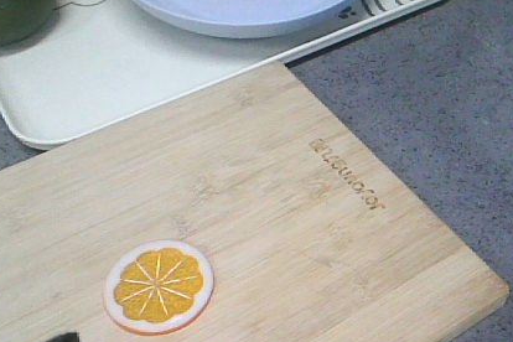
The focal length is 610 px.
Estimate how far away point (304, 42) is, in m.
0.473
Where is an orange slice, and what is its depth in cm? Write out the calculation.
Location: (160, 284)
Edge pixels: (104, 287), (212, 287)
Size in pixels = 212 - 104 = 108 px
True size ≈ 5.7 cm
Depth = focal length × true size / size in pixels = 610 × 5.7 / 108 = 32.2 cm
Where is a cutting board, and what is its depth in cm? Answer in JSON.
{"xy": [345, 280], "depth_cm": 33.3}
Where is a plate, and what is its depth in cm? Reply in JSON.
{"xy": [214, 8], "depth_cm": 50.1}
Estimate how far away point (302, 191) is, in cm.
36.9
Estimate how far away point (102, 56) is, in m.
0.463
